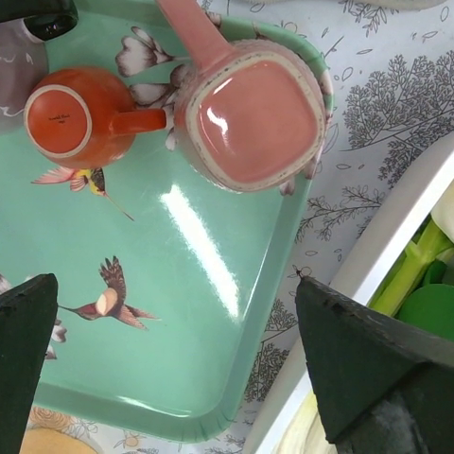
Question: How much reach is still needed along the approach axis to get level with the green tray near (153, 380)? I need it in meters. Return JSON.
Answer: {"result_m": 0.037}

Question: Which way should the end effector shift to line up with the green tray, left or right? Return JSON.
Answer: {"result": "left"}

Question: Is the orange mug leftward or rightward of the gripper? Return JSON.
Answer: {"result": "left"}

Question: How far must you still advance to be level with the orange mug? I need it in meters. Return JSON.
Answer: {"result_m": 0.100}

